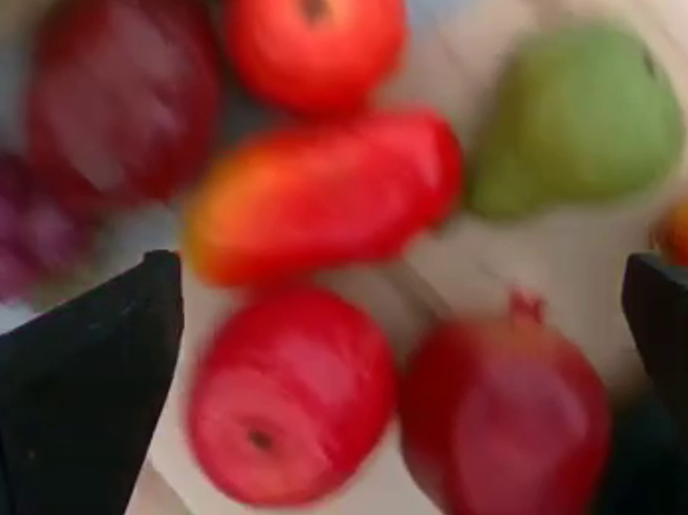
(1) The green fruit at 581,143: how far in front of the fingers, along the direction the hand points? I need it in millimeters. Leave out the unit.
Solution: 117
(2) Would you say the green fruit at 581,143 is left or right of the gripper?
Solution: right
